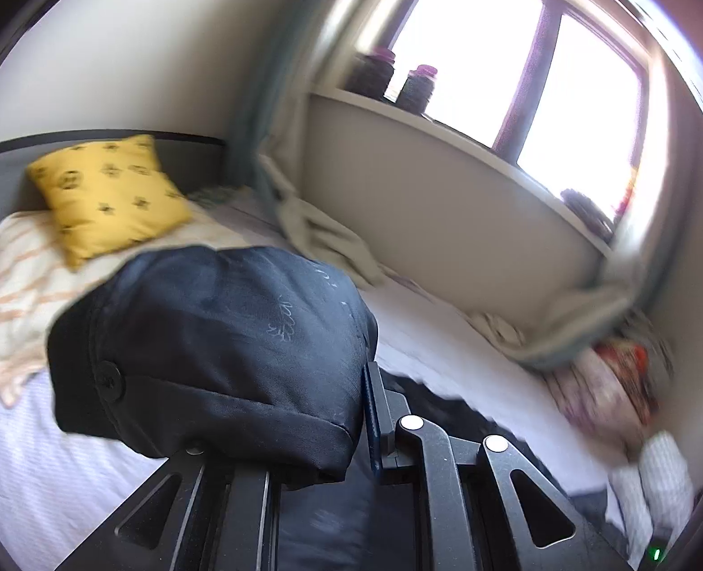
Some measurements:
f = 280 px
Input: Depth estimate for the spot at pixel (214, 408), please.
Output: 0.060 m
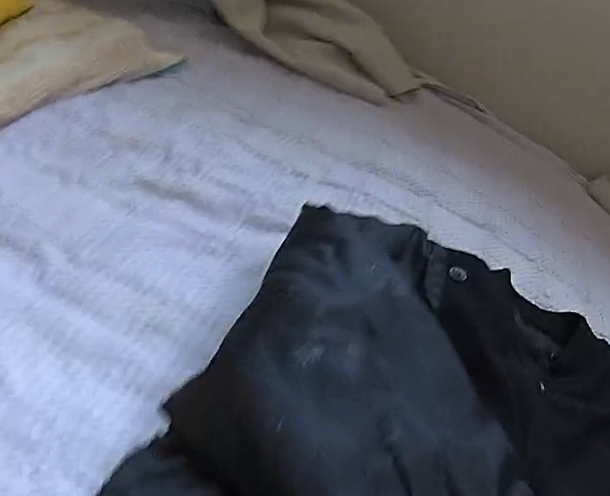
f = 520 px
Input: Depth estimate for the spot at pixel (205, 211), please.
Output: 0.429 m
